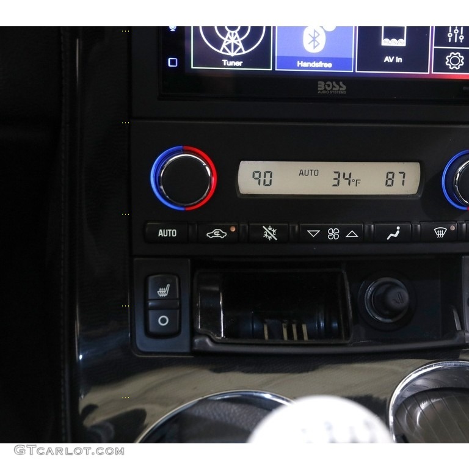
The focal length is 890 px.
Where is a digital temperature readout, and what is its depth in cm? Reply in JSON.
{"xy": [328, 178], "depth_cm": 47.6}
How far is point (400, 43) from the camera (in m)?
0.465
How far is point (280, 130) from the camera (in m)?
0.469
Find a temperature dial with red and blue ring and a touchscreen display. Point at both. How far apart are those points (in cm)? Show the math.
Temperature dial with red and blue ring: pixel (183, 178), depth ≈ 46.0 cm
Touchscreen display: pixel (328, 61), depth ≈ 46.4 cm
Offset in the image plane ≈ 9.6 cm
Depth offset = 46.4 - 46.0 = 0.4 cm
Straight-line distance = √(offset in the image plane² + depth offset²) = √(9.6² + 0.4²) = 9.6 cm
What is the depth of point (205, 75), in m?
0.460
